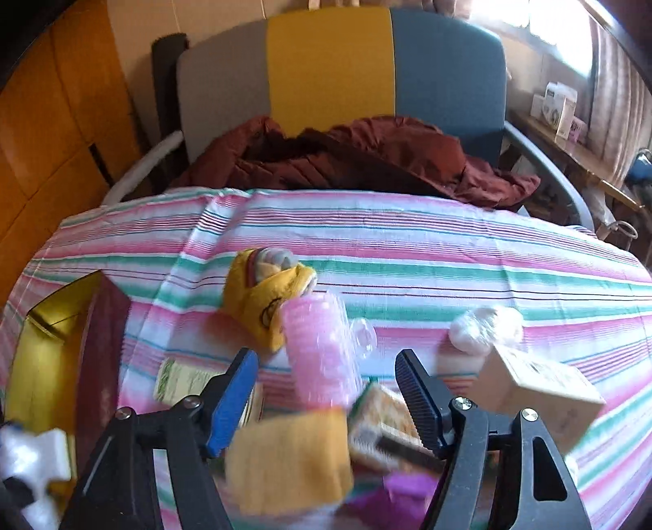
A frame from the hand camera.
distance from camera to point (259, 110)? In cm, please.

64 cm

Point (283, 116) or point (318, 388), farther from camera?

Point (283, 116)

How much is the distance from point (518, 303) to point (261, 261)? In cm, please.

23 cm

